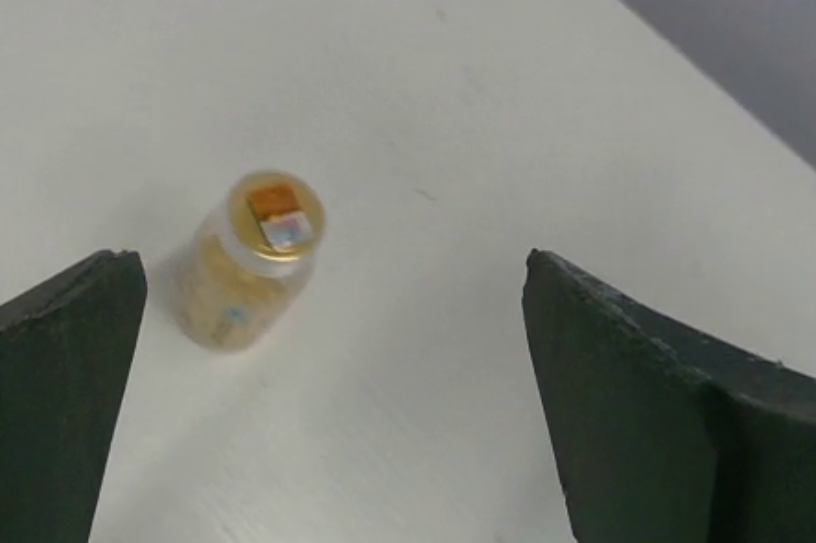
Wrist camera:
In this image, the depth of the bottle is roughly 0.264 metres.
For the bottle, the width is 0.048 metres.
